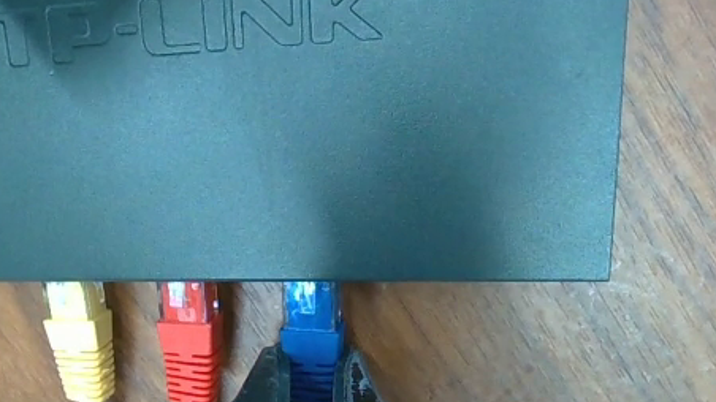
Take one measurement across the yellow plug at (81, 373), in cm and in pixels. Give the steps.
Actual span ≈ 1.2 cm
Opposite edges: (61, 375), (113, 372)
Span in pixels = √((113 - 61)² + (375 - 372)²) = 52 px
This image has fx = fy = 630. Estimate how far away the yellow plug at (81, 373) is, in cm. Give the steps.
Depth = focal length · actual span / span in pixels = 630 · 1.2 / 52 = 14.5 cm
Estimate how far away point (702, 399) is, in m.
0.139
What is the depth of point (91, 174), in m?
0.124
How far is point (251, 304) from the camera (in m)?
0.153
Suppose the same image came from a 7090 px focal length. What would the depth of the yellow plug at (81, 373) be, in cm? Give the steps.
Depth = focal length · actual span / span in pixels = 7090 · 1.2 / 52 = 163.6 cm
